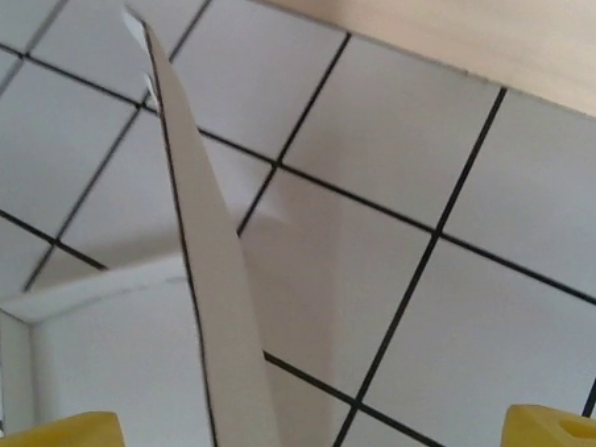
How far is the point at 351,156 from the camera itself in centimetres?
30.4

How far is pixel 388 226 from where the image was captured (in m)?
0.288

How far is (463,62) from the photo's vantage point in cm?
30.5

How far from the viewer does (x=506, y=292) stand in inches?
10.55

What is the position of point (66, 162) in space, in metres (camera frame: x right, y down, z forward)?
(-0.146, -0.038, 0.328)

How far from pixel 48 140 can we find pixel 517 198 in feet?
0.944

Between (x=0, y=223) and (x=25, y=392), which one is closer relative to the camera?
(x=25, y=392)

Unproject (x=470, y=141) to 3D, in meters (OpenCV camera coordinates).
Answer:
(0.098, -0.046, 0.297)

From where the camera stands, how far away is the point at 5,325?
0.298 m

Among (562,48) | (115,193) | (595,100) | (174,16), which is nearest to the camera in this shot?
(562,48)

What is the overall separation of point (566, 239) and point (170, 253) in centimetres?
21.6

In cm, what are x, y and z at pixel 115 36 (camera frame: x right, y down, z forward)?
(-12.3, -12.6, 35.5)

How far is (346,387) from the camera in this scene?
26.3 cm

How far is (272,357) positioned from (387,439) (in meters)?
0.071

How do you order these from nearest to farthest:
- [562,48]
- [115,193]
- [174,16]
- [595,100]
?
[562,48] < [595,100] < [115,193] < [174,16]

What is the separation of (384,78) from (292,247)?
0.118m

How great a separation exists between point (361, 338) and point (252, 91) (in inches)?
6.47

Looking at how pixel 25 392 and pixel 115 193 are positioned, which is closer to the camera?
pixel 25 392

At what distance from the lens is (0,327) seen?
0.297 meters

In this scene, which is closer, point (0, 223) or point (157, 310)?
point (157, 310)

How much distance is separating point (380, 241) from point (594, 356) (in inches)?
4.72

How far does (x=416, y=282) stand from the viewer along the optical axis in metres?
0.276

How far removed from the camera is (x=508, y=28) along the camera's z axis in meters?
0.266
